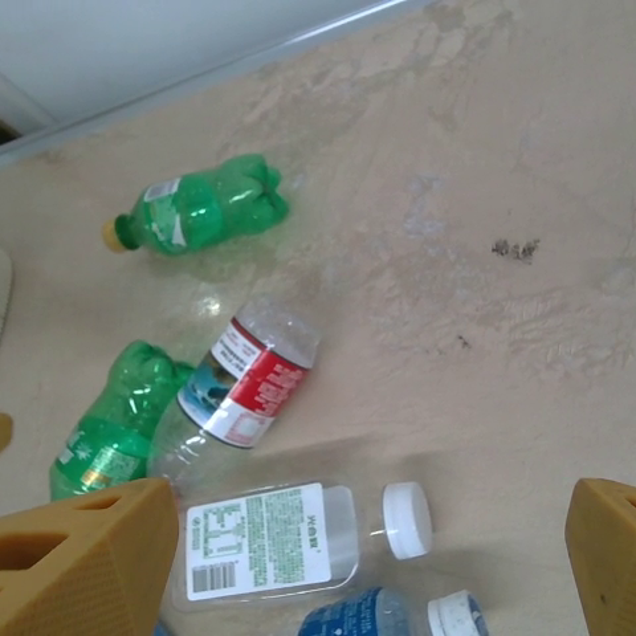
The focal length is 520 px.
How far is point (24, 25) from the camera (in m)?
0.57
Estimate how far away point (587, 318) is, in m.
0.33
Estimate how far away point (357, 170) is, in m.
0.43
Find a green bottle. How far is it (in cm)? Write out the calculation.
Location: (183, 215)
Endpoints: (181, 176), (205, 247)
Size in the image = √((205 - 181)² + (247 - 176)²) = 75 px
Physical size ≈ 5.7 cm
Distance = focal length · physical size / size in the image = 520 · 5.7 / 75 = 39.5 cm
